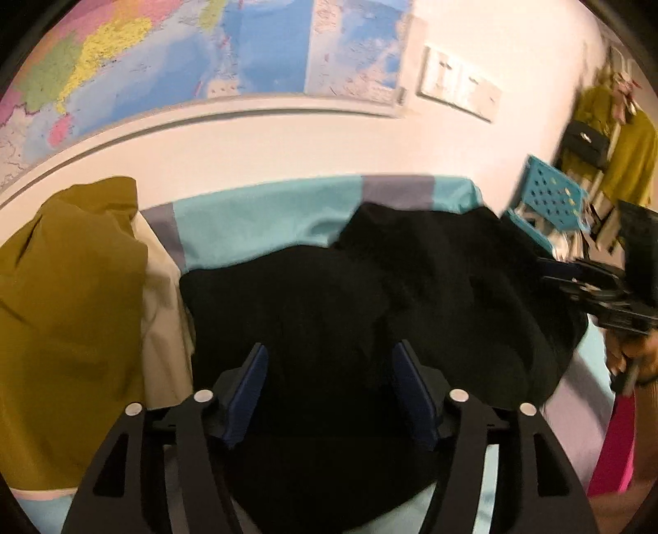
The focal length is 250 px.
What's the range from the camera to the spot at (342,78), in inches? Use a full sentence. The camera is separated from the spot at (342,78) by 8.8 in.
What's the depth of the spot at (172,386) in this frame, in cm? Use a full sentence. The camera sees the spot at (172,386) at a depth of 12.2 cm.
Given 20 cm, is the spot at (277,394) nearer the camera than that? yes
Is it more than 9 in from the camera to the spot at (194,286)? no
